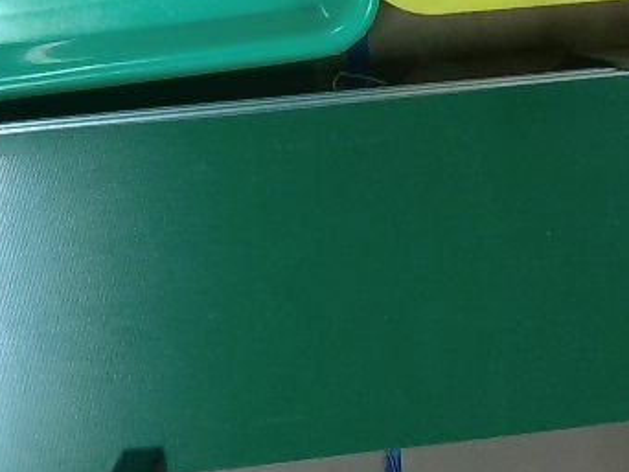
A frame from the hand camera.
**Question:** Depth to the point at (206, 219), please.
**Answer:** about 0.335m

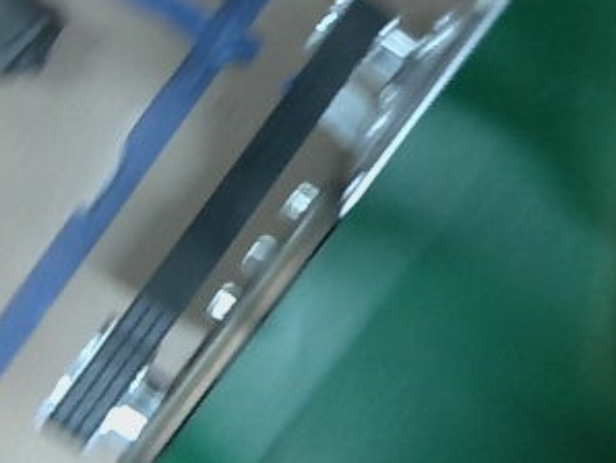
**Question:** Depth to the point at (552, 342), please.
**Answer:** about 0.210m

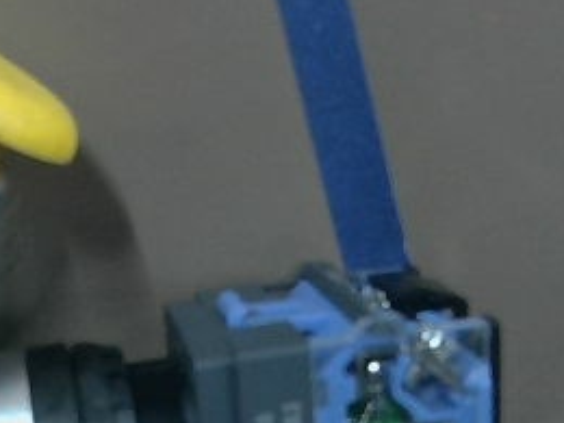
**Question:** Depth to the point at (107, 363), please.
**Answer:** about 0.133m

